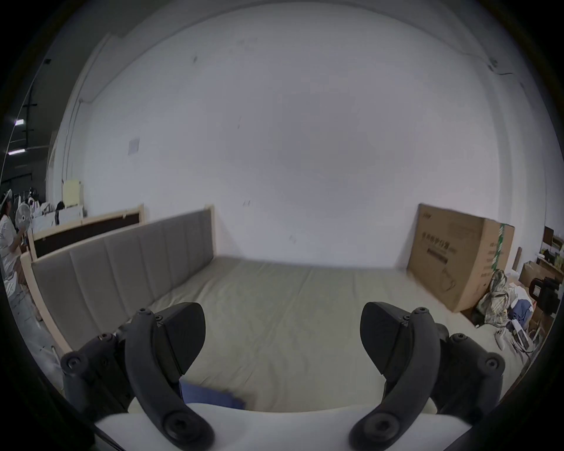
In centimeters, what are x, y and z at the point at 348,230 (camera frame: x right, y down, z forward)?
(44.8, 3.0, 107.8)

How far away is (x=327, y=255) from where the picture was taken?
1.134 m

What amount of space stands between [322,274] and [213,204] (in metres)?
0.929

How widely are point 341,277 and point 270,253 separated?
52.0cm

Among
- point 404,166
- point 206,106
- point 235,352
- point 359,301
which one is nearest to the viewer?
point 235,352

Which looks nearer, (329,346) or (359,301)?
(329,346)

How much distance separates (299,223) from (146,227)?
0.897m

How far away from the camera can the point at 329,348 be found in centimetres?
45.7

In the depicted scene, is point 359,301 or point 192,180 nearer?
point 359,301

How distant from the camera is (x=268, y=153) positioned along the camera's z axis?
1048 mm

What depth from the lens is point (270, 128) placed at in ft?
3.306

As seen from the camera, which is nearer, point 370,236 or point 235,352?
point 235,352

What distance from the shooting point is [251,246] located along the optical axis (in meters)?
1.209

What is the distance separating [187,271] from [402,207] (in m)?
1.472

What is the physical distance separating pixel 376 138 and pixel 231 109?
106.0 centimetres

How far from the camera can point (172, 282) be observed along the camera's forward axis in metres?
0.723

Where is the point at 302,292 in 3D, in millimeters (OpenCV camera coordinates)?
(104, 340, 808)

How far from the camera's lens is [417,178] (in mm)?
912

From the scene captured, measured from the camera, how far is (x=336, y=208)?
1061 mm

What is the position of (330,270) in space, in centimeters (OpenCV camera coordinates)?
(32.1, 29.6, 104.7)

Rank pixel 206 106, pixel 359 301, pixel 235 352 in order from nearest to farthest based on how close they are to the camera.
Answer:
pixel 235 352 < pixel 359 301 < pixel 206 106

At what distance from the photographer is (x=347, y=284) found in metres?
0.873

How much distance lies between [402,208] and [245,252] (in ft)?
3.939
